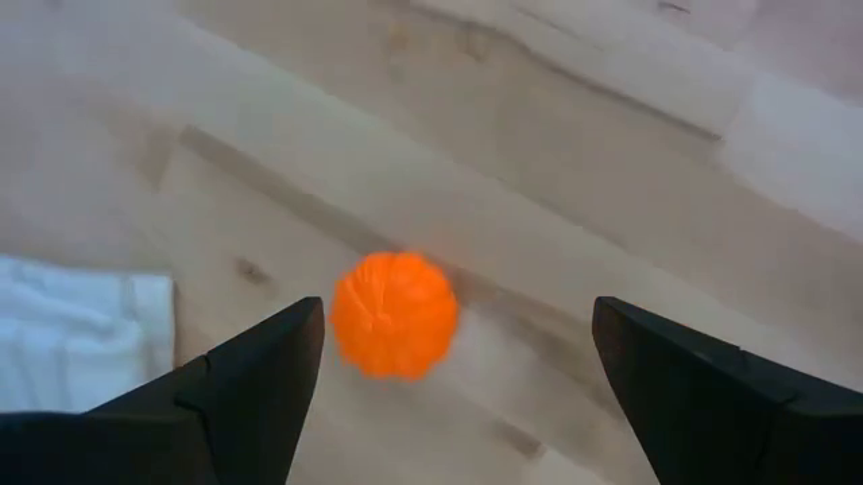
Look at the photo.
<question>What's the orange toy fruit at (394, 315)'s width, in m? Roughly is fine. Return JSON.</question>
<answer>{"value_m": 0.05}</answer>
